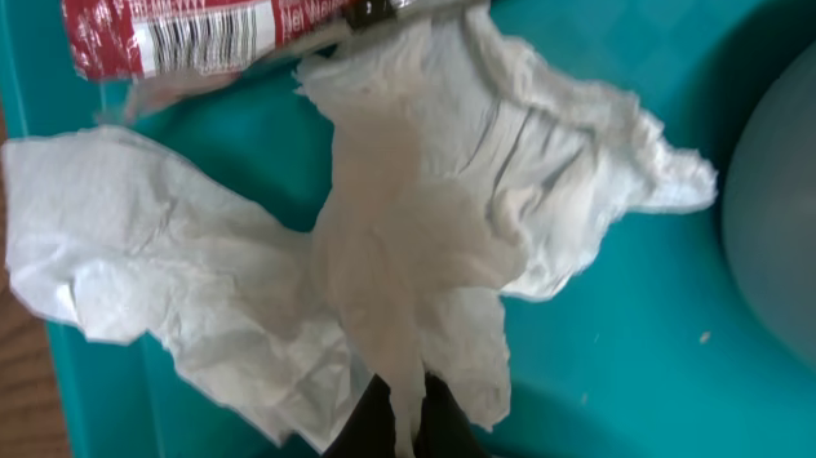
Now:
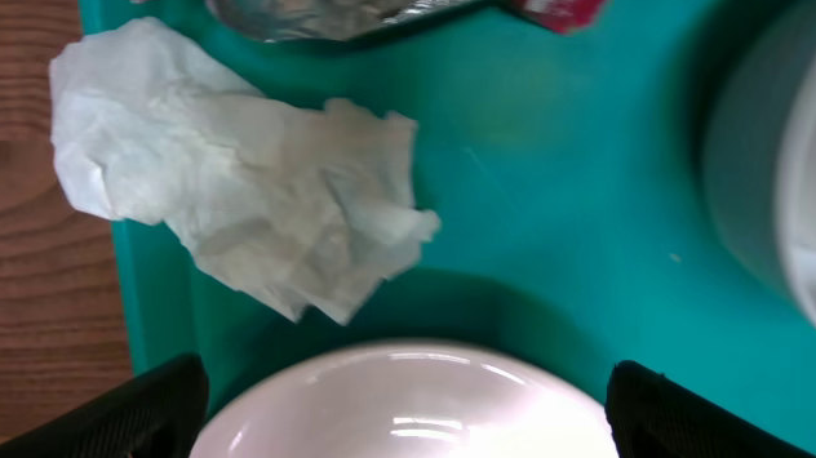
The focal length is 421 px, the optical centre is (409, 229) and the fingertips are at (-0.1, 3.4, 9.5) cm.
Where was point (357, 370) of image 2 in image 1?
out of view
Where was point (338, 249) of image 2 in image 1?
[338, 380]
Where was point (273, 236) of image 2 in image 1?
[266, 356]
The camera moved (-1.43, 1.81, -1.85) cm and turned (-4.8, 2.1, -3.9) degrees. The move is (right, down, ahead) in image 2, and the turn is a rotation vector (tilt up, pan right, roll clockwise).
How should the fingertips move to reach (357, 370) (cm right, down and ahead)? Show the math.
In image 1: out of view, so can't triangulate
Estimated depth ≈ 13.5 cm
Right of the camera = (x - centre x) · depth / focal length = (357 - 409) · 13.5 / 421 = -1.7 cm
Down from the camera = (y - centre y) · depth / focal length = (370 - 229) · 13.5 / 421 = 4.5 cm
From the fingertips = (right, down, depth) - fingertips = (-1.7, 4.5, 13.5) - (-0.1, 3.4, 9.5) = (-1.6, 1.1, 4.0) cm
Is that point where the fingertips would close? no
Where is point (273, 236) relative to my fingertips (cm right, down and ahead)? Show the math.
In image 1: (266, 356)
Lens distortion: small
With the camera's turn undone = (266, 356) rotated by (4.8, -2.1, 3.9) degrees = (245, 309)
Shift in y = 309 - 236 = 73 px
Pixels from centre = 309 - 229 = 80 px
Depth = (focal length · move down - pixels from centre · move ahead) / shift = (421 · 1.81 - 80 · (-1.85)) / 73 = (762.01 - (-148)) / 73 = 910.01 / 73 = 12.5 cm
Right of the camera = (x - centre x) · depth / focal length = (273 - 409) · 12.5 / 421 = -4.0 cm
Down from the camera = (y - centre y) · depth / focal length = (236 - 229) · 12.5 / 421 = 0.2 cm
From the fingertips = (right, down, depth) - fingertips = (-4.0, 0.2, 12.5) - (-0.1, 3.4, 9.5) = (-3.9, -3.2, 3.0) cm
Is that point where the fingertips would close? no
